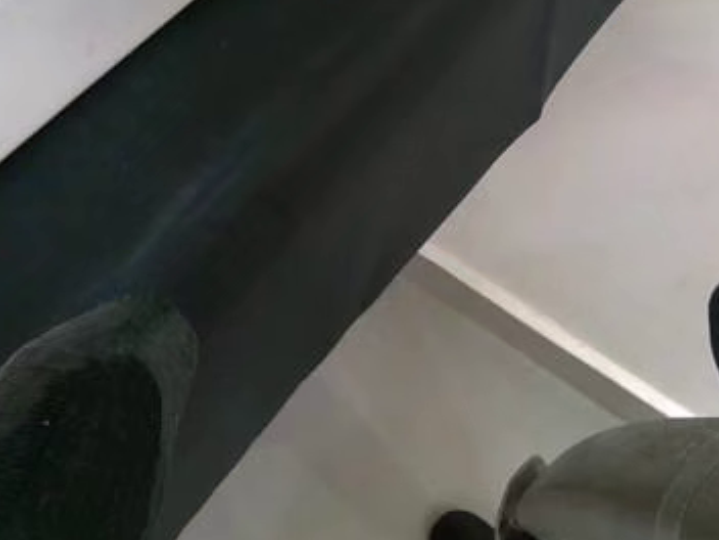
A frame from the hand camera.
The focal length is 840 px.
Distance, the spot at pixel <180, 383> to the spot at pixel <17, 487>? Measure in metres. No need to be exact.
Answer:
Around 0.03 m
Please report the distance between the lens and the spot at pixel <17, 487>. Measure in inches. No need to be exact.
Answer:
Around 3 in
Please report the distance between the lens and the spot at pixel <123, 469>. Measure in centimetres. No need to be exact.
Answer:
Around 8 cm
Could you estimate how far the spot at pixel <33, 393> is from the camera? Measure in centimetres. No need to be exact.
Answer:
Around 8 cm
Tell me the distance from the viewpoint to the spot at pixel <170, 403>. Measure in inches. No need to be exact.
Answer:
Around 4 in
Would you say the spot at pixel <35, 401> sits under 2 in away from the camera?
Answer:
No
